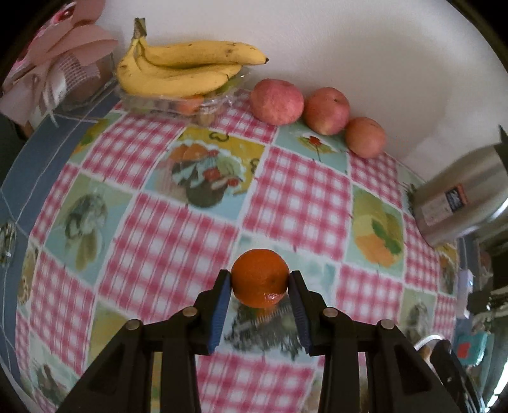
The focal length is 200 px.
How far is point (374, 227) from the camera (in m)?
0.237
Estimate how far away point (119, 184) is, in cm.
18.9
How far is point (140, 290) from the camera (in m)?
0.160
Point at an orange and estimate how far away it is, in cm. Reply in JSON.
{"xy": [259, 277], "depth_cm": 10.5}
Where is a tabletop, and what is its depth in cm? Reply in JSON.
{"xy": [295, 203], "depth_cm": 22.3}
